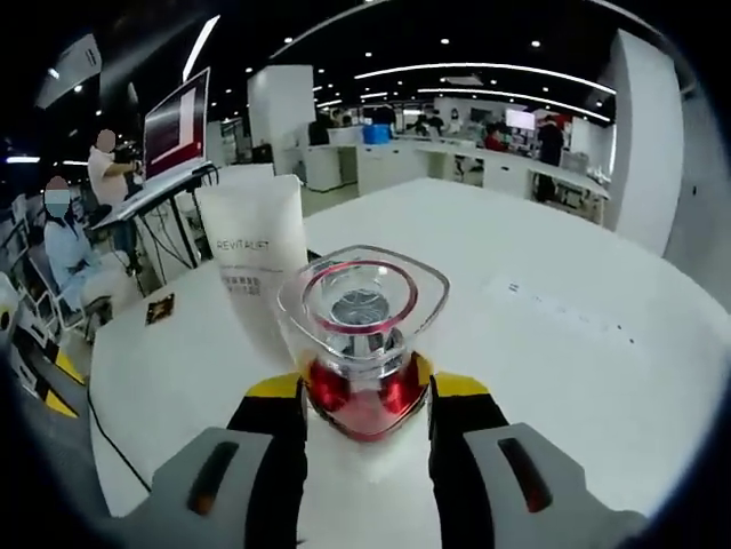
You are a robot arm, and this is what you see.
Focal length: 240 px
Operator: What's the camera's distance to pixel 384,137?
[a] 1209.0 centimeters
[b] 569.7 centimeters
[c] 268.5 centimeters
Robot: c
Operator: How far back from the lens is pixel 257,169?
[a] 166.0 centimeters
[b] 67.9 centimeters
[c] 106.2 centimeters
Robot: a
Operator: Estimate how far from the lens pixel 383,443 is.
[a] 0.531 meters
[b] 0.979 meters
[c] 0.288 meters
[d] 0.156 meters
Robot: d
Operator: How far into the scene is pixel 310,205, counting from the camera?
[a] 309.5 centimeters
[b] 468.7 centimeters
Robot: a
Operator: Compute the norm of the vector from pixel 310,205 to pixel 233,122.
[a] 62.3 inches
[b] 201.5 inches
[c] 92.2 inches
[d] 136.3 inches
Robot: d
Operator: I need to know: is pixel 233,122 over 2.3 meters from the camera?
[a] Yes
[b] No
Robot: a
